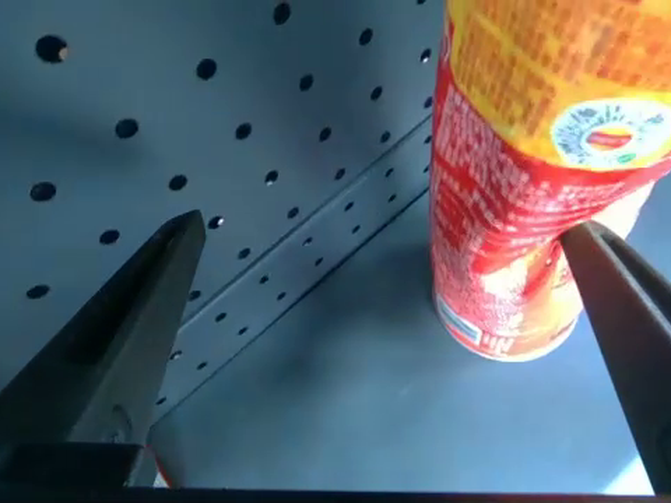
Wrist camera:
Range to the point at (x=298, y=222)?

around 19.3 cm

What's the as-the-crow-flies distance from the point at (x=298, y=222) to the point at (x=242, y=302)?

around 4.5 cm

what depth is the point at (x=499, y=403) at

around 19.8 cm

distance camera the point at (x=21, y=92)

around 9.2 cm

